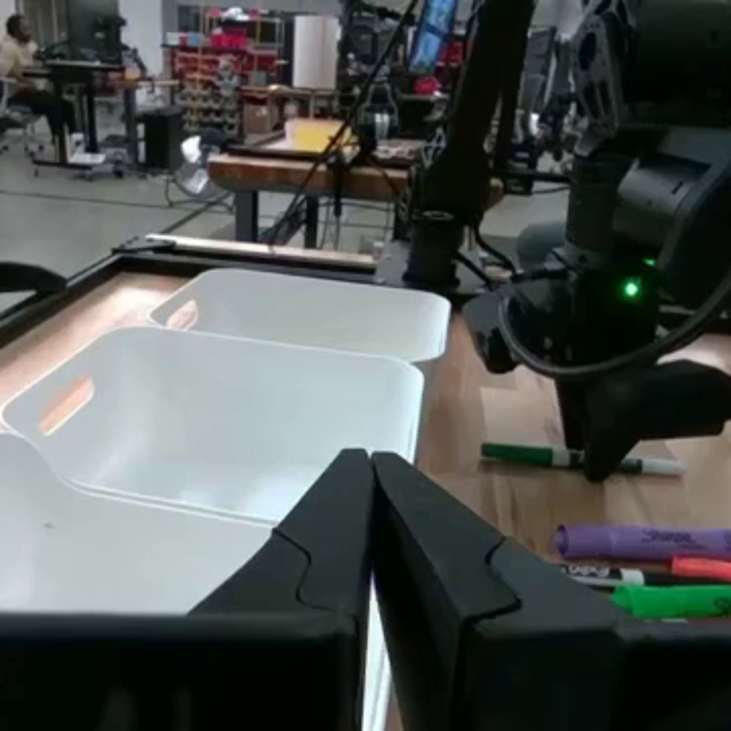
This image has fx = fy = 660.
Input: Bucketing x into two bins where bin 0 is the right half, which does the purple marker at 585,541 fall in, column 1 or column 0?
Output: column 0
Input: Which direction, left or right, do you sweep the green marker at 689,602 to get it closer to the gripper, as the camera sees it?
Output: left
